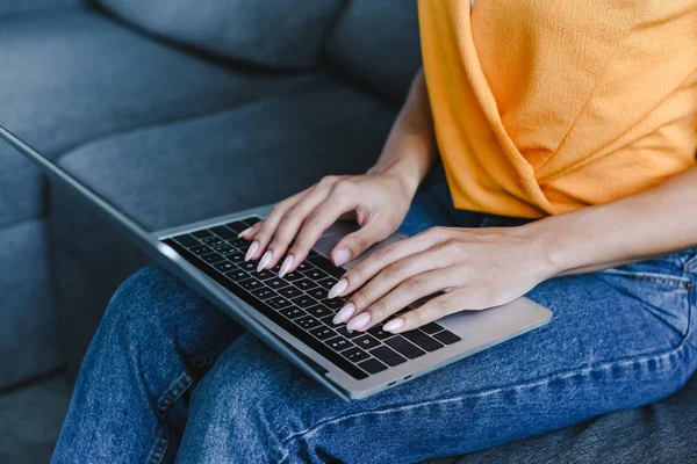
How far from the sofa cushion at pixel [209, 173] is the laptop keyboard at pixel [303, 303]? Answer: roughly 0.59 m
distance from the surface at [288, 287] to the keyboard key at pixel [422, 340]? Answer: My estimate is 0.15 m.
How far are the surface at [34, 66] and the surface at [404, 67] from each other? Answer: Estimated: 0.51 m.
